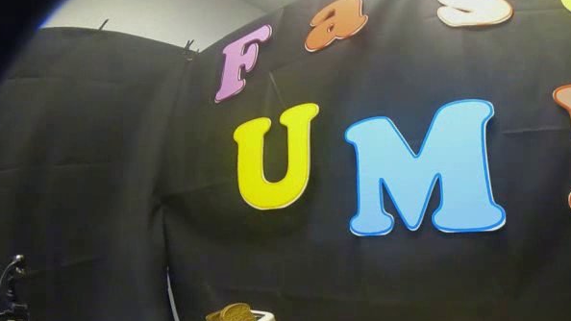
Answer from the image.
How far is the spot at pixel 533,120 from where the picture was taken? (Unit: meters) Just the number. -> 0.44
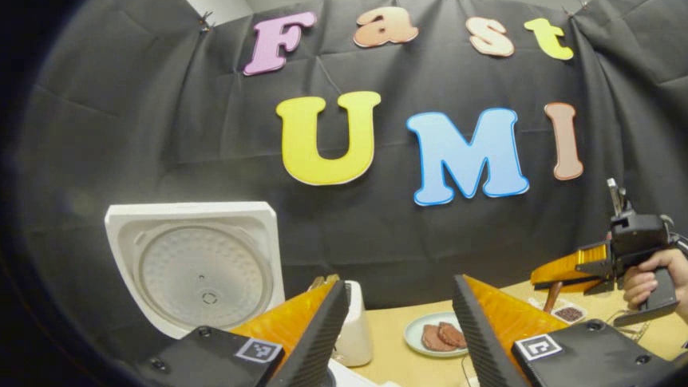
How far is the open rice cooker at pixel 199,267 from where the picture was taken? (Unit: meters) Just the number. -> 0.30
